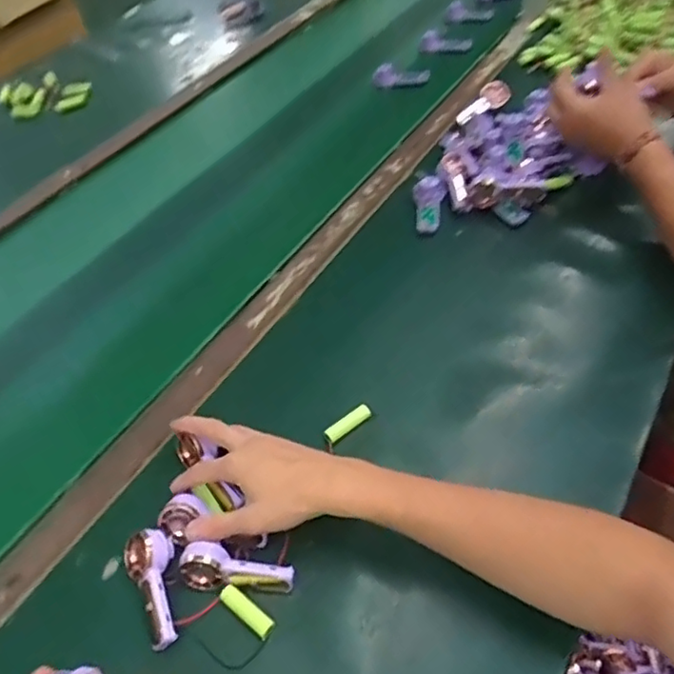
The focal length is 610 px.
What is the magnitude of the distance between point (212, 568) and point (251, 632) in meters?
0.058

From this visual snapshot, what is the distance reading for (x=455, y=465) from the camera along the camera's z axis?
688 mm

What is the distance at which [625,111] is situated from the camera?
717 millimetres

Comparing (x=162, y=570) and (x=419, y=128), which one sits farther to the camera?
(x=419, y=128)

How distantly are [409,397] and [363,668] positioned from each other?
0.306 metres

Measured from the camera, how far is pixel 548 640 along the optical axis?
47.0 centimetres

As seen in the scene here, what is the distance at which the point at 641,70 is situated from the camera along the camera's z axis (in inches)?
31.73

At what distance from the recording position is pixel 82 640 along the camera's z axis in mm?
488

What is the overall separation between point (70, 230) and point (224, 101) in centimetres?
37.8

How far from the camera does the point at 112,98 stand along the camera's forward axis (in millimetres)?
1160

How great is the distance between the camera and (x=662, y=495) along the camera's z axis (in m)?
0.881

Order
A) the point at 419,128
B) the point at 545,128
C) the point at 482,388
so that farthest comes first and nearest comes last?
1. the point at 419,128
2. the point at 545,128
3. the point at 482,388

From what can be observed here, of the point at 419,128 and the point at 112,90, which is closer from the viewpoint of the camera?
the point at 419,128

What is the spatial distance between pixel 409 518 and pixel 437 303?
11.20 inches

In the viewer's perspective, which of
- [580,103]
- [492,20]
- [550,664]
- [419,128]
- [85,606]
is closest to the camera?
[550,664]

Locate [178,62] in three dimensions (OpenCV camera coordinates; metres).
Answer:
(-0.321, -0.557, 1.234)

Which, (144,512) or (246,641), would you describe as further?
(144,512)

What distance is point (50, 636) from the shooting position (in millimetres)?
492

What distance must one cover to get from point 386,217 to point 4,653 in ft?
1.936

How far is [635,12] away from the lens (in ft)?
3.522

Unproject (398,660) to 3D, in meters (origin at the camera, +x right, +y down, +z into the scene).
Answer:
(0.048, 0.254, 0.478)

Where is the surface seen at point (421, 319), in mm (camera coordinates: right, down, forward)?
(95, -20, 687)

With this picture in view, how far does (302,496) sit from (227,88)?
87.9cm
